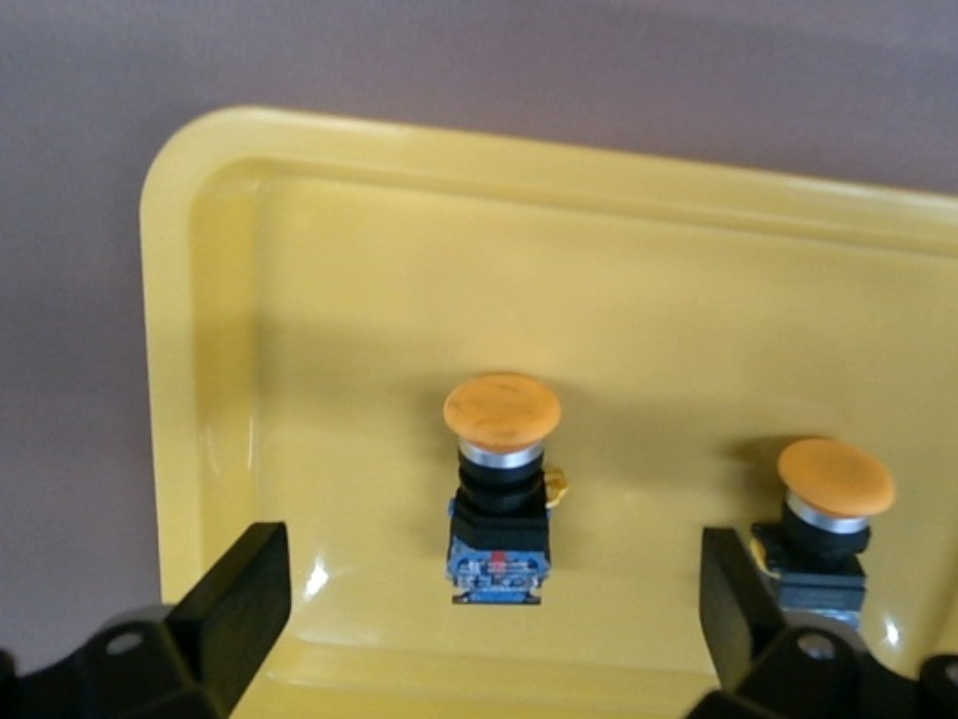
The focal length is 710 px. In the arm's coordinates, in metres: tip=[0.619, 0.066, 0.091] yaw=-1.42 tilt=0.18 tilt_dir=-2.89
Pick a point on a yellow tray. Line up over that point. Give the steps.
Yellow tray: at (713, 313)
Going straight down, the gripper lands at: (510, 410)
Gap right in the image: about 0.071 m
Gap up in the image: about 0.025 m
Image right, in the arm's axes = (cos(yaw), sin(yaw)) = (cos(-1.42), sin(-1.42)) = (0.150, -0.989)
Image up, in the arm's axes = (-sin(yaw), cos(yaw)) = (0.989, 0.150)
Move = gap right * image right + gap up * image up = 0.071 * (0.150, -0.989) + 0.025 * (0.989, 0.150) = (0.035, -0.066) m
New position = tip + move = (0.619, 0.066) + (0.035, -0.066) = (0.654, 0.000) m
Length of the move = sqrt(0.035^2 + (-0.066)^2) = 0.075 m
Lined up before moving (within 0.02 m)? 0.075 >= 0.02, so no
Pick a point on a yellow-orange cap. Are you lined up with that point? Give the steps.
Yellow-orange cap: at (501, 412)
Going straight down, the gripper lands at: (510, 410)
Gap right in the image: about -0.003 m
Gap up in the image: about -0.002 m
Image right, in the arm's axes = (cos(yaw), sin(yaw)) = (cos(-1.42), sin(-1.42)) = (0.150, -0.989)
Image up, in the arm's axes = (-sin(yaw), cos(yaw)) = (0.989, 0.150)
Move = gap right * image right + gap up * image up = -0.003 * (0.150, -0.989) + (-0.002) * (0.989, 0.150) = (-0.002, 0.003) m
New position = tip + move = (0.619, 0.066) + (-0.002, 0.003) = (0.617, 0.069) m
Length of the move = sqrt((-0.002)^2 + 0.003^2) = 0.004 m
Lined up (within 0.02 m)? 0.004 < 0.02, so yes
